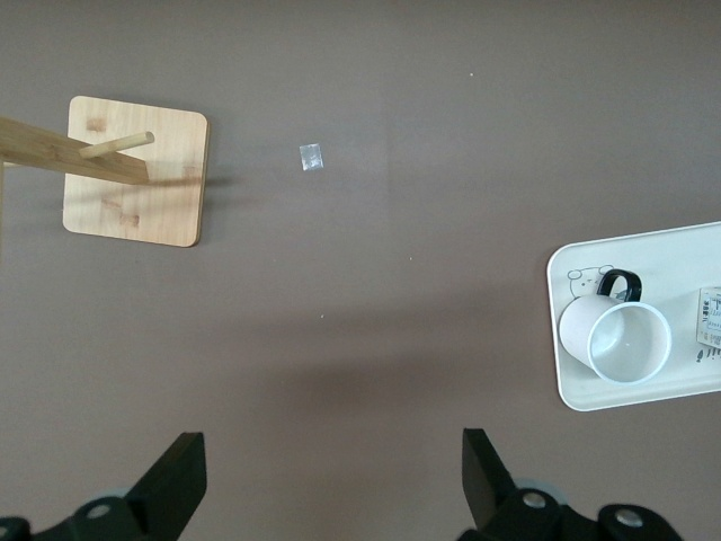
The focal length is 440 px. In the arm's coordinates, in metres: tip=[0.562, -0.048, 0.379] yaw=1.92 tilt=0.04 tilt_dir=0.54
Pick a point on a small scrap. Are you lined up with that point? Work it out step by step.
Small scrap: at (310, 158)
Where the gripper would land: (353, 286)
Gap right in the image ≈ -0.049 m
Gap up in the image ≈ 0.156 m
Image right, in the arm's axes = (cos(yaw), sin(yaw)) = (cos(1.92), sin(1.92)) = (-0.342, 0.940)
Image up, in the arm's axes = (-sin(yaw), cos(yaw)) = (-0.940, -0.342)
Move = gap right × image right + gap up × image up = -0.049 × (-0.342, 0.940) + 0.156 × (-0.940, -0.342) = (-0.130, -0.099) m
Target = tip + move = (0.562, -0.048) + (-0.130, -0.099) = (0.432, -0.147) m
Distance to move = √((-0.130)² + (-0.099)²) = 0.163 m
Lined up (within 0.02 m)? 0.163 ≥ 0.02, so no
